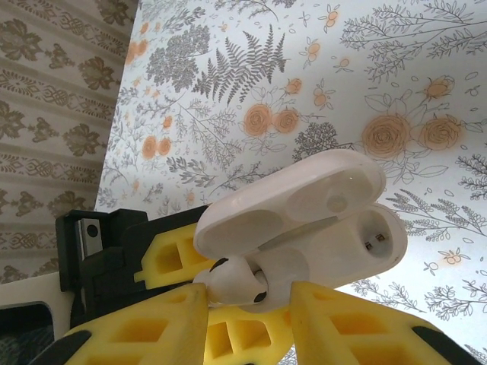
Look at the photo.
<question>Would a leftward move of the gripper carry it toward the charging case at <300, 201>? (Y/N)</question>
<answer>N</answer>
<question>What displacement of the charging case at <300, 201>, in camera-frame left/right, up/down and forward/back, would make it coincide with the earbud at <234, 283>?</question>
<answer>20 millimeters to the left, 26 millimeters down, 3 millimeters forward</answer>
